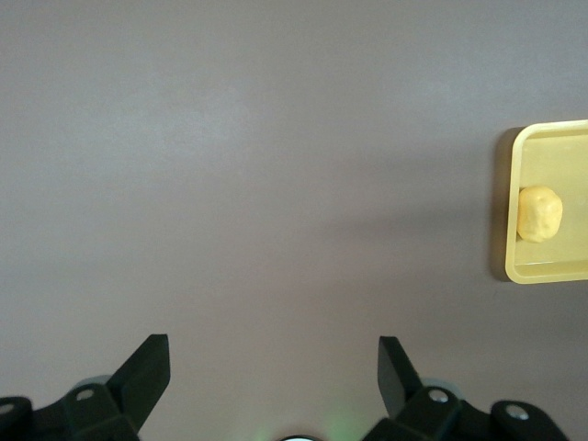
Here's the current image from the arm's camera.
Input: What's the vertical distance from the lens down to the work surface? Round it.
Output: It's 57 cm up.
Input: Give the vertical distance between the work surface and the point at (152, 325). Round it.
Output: It's 0 cm up.
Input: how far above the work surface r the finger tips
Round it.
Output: I'd estimate 42 cm.
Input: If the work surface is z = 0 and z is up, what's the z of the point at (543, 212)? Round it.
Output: Its height is 3 cm.
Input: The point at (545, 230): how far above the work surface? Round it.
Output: It's 3 cm up.
